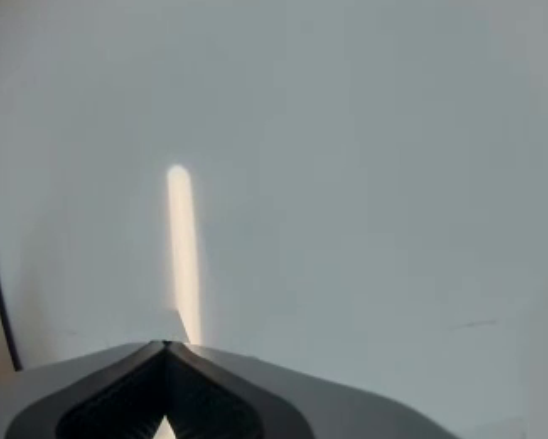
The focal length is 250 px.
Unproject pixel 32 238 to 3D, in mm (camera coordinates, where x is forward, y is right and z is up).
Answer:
(489, -649, -60)

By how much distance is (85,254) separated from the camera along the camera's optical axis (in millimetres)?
471

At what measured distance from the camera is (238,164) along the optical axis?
0.434m

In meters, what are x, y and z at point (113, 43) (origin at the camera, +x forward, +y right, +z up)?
(0.449, -0.343, 0.434)

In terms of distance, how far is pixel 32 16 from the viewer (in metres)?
0.475

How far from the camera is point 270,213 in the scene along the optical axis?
1.412ft

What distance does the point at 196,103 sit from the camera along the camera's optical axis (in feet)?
1.433

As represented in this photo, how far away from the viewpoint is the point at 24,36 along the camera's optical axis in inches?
18.91

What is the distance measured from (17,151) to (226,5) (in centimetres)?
72.0

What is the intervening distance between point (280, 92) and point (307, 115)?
2.42 inches

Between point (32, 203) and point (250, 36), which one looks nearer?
point (250, 36)

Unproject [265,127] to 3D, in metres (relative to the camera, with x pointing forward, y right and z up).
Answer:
(0.428, -0.009, 0.154)

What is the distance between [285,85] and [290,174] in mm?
154

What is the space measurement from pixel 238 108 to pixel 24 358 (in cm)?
97.5

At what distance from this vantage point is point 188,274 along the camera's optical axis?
1.466 feet

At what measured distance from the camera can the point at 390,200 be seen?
41.3 cm

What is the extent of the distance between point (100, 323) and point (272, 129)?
55.9 centimetres

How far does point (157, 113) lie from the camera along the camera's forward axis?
17.52 inches

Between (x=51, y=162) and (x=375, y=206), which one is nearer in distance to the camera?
(x=375, y=206)

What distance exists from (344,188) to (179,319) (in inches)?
14.79
